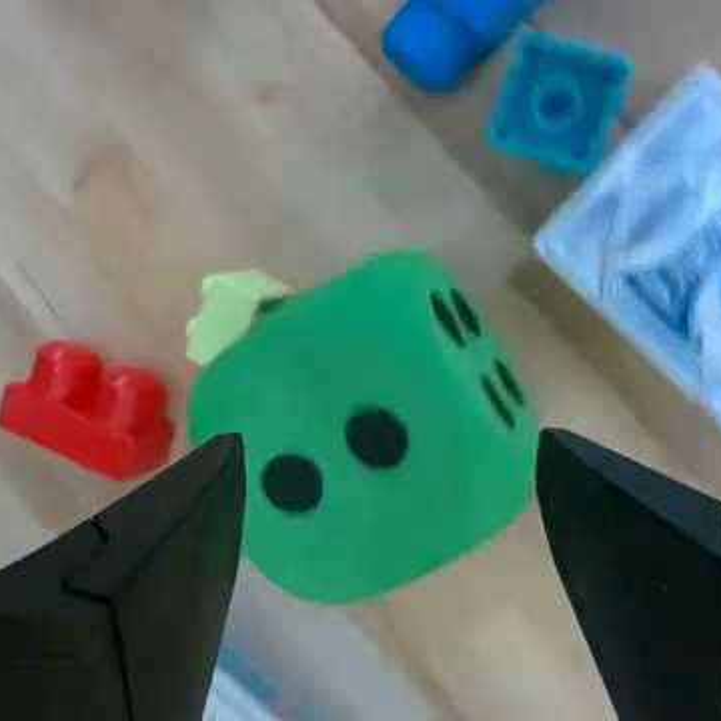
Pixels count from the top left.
**After rotating this photo by 360 degrees, is the green die seen at (367, 393) to the left or right of the red block seen at (87, 409)?
1. right 2. left**
1

**To check whether a tray fits between them, you run a ruler from the red block seen at (87, 409) toward the green die seen at (367, 393). Which way in the picture does it point, right or left?
1. right 2. left**
1

**Suppose the green die seen at (367, 393) and the red block seen at (87, 409) were aligned directly in front of the lens, one behind the other. Which would hide the other, the green die seen at (367, 393) or the red block seen at (87, 409)?
1. the red block 2. the green die**
2

